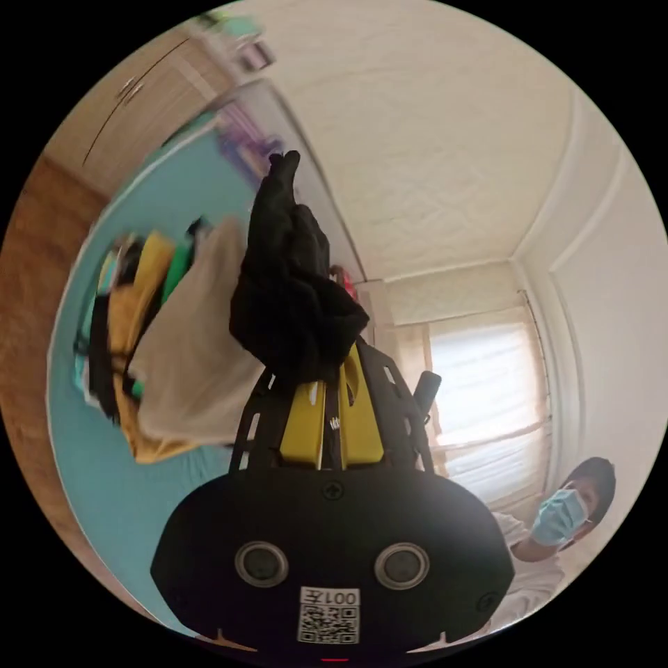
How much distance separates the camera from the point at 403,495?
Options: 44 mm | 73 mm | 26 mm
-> 44 mm
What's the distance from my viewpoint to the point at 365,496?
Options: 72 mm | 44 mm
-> 44 mm
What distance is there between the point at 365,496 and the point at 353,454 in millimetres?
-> 18 mm
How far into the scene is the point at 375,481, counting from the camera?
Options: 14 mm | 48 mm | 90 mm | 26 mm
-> 48 mm
